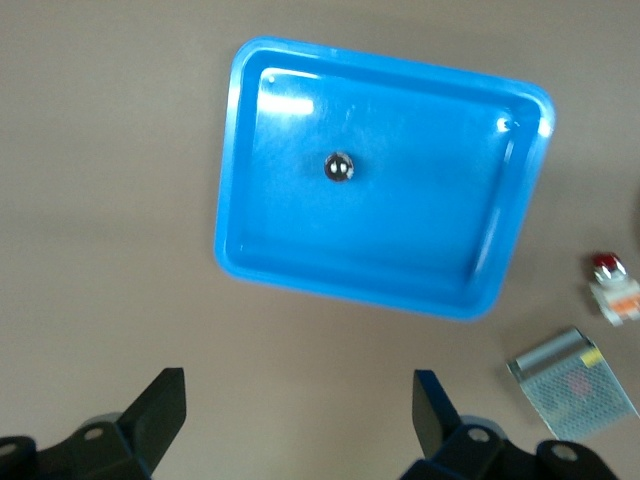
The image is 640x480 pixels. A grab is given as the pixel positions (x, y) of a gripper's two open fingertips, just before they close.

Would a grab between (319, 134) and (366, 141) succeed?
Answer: No

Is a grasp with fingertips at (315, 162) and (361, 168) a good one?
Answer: Yes

